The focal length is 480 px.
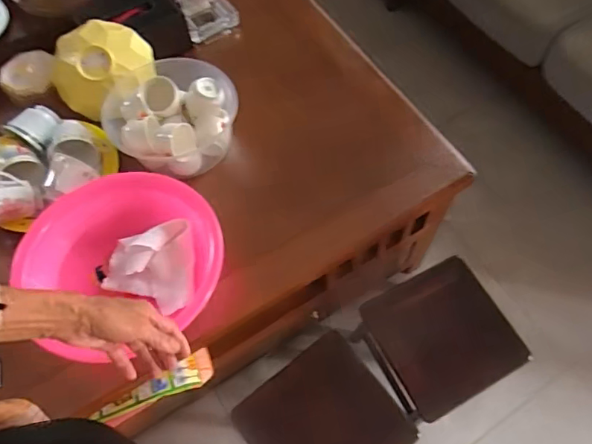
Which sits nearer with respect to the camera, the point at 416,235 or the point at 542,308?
the point at 416,235

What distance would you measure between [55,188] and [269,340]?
52.9 cm

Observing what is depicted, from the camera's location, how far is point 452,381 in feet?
3.300

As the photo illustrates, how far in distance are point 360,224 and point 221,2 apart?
657 millimetres

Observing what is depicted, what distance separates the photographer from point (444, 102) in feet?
5.858

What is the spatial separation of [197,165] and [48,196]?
0.259m

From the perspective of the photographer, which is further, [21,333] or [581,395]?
[581,395]

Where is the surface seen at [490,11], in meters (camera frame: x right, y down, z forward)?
(0.704, -0.762, 1.701)

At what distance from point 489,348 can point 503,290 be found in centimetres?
45.0

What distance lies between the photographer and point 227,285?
85.4 centimetres

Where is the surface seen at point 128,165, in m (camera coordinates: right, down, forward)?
(-0.287, -0.098, 0.854)

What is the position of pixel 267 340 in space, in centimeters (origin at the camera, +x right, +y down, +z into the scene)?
(-6.1, 26.2, 107.5)

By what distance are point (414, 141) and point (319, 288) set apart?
367mm

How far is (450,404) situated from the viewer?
0.968 m

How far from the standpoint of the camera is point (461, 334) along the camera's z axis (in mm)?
1046

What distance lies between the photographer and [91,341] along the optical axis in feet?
1.737

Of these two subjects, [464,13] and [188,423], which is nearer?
[188,423]

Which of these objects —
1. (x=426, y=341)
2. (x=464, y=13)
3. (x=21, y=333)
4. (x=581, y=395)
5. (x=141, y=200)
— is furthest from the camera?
(x=464, y=13)

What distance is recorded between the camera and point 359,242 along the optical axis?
87.1cm

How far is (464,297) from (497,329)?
0.096 m

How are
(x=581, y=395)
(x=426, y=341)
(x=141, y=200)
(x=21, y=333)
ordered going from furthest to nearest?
(x=581, y=395)
(x=426, y=341)
(x=141, y=200)
(x=21, y=333)

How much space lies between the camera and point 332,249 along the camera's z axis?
2.858 ft

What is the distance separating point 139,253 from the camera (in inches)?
32.00
